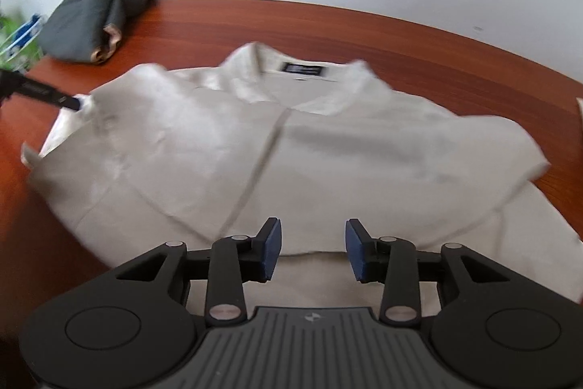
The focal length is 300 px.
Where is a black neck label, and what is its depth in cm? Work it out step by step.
Pixel: (289, 67)
Edges: (281, 67), (323, 71)
Apparent size = √((323 - 281)² + (71 - 67)²) = 42 px
True size ≈ 5.3 cm
Depth = focal length · true size / apparent size = 300 · 5.3 / 42 = 37.9 cm
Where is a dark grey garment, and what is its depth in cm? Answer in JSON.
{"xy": [83, 30], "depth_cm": 40.7}
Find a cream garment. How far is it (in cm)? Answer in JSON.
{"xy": [193, 156], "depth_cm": 28.4}
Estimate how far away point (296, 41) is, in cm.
41.0
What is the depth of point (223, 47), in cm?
41.4
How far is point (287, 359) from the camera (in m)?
0.041
